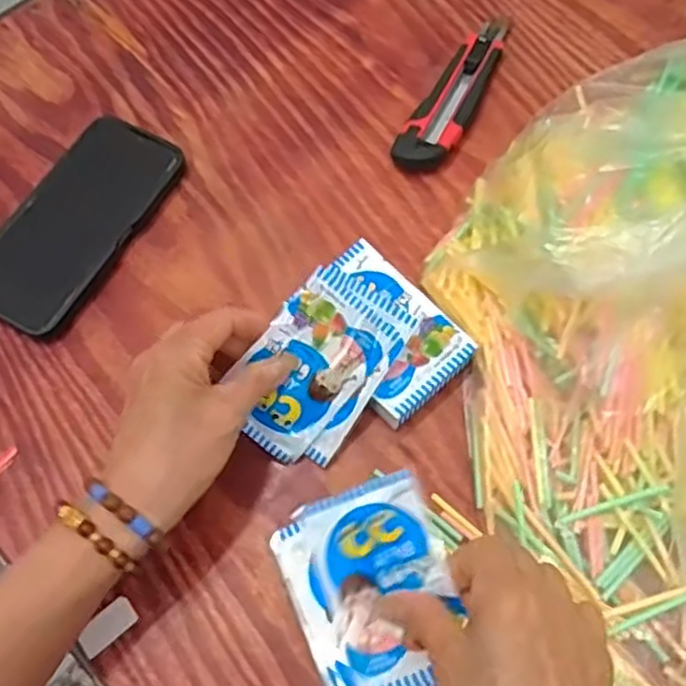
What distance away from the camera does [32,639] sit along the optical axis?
326mm

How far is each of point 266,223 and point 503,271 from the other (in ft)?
0.562

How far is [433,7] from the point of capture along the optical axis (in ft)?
1.908

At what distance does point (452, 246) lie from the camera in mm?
469

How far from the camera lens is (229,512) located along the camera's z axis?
16.94 inches

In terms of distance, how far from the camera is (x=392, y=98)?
1.792 ft

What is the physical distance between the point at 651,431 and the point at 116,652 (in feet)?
1.068

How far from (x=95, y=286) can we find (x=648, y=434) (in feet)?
1.181

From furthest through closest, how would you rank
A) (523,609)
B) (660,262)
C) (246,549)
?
(246,549) → (660,262) → (523,609)

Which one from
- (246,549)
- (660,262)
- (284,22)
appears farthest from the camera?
(284,22)

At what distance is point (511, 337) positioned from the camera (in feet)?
1.445

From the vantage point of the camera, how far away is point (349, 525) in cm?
38.8

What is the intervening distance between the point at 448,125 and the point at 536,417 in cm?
22.5

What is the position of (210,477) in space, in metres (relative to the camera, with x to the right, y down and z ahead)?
(-0.069, 0.070, 0.369)

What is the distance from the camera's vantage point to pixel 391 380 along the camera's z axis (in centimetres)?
42.7

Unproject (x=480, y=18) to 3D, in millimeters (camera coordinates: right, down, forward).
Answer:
(110, -261, 574)

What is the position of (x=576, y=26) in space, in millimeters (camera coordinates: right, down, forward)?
(188, -254, 573)

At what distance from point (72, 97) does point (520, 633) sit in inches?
19.14

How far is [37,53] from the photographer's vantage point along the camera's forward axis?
57.2 centimetres

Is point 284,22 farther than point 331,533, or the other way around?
point 284,22

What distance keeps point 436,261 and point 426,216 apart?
46 mm

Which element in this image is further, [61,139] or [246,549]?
[61,139]

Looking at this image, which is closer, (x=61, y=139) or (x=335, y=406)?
(x=335, y=406)
